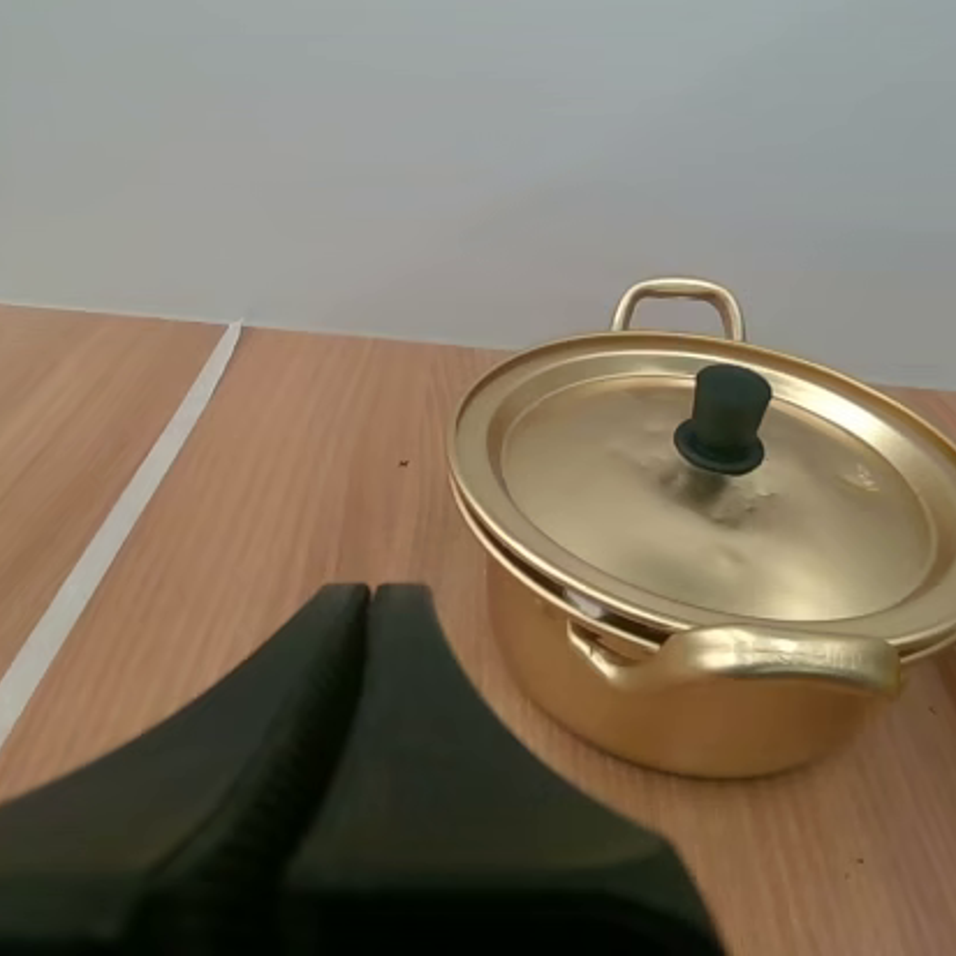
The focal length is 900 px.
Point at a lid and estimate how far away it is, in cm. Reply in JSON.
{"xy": [690, 480], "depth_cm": 27.0}
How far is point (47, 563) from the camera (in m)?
0.329
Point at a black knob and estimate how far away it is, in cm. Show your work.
Position in the image: (716, 440)
Edges: (714, 470), (731, 367)
Size in the image = sqrt((731 - 714)^2 + (470 - 367)^2) = 104 px
True size: about 3.2 cm
Distance = focal length * true size / size in the image = 900 * 3.2 / 104 = 27.7 cm
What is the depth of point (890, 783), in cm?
27.0
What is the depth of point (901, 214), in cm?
44.3
